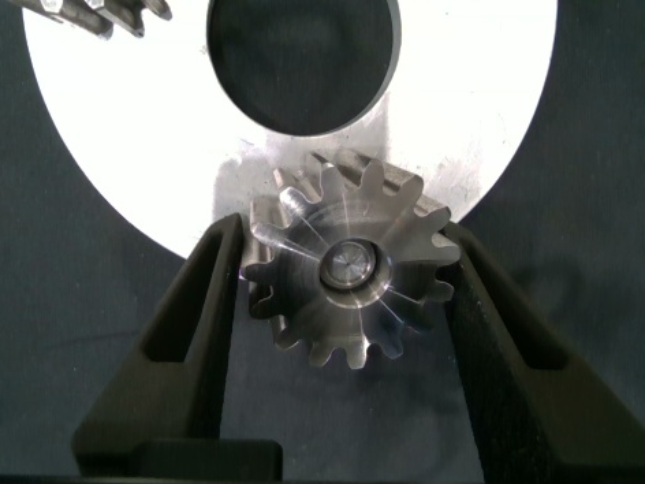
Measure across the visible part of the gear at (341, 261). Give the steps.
True span ≈ 4.3 cm
Edge pixels: (250, 250), (434, 273)
Apparent span = √((434 − 250)² + (273 − 250)²) = 185 px
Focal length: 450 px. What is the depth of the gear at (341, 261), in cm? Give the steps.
Depth = focal length × true span / apparent span = 450 × 4.3 / 185 = 10.5 cm
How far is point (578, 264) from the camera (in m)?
0.153
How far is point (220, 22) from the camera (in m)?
0.116
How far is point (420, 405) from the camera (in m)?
0.163
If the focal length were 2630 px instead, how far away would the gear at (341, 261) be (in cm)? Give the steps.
Depth = focal length × true span / apparent span = 2630 × 4.3 / 185 = 61.1 cm
